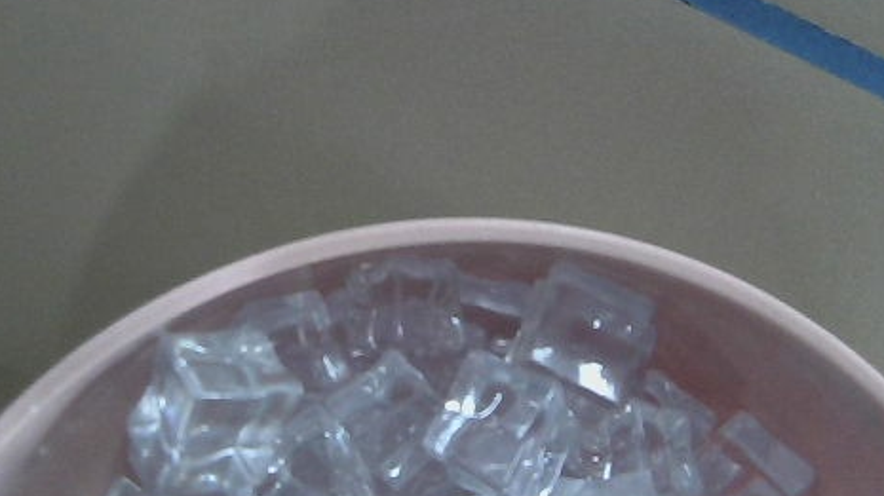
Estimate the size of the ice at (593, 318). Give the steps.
Actual size ≈ 2.2 cm
Edges: (566, 383), (609, 282)
Size in pixels = √((609 - 566)² + (383 - 282)²) = 110 px
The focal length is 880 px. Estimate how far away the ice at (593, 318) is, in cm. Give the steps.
Depth = focal length · actual size / size in pixels = 880 · 2.2 / 110 = 17.6 cm
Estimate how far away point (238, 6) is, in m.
0.233
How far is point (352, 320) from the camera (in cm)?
18.3
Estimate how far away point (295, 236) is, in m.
0.236
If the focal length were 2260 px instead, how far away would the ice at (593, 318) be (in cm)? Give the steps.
Depth = focal length · actual size / size in pixels = 2260 · 2.2 / 110 = 45.2 cm
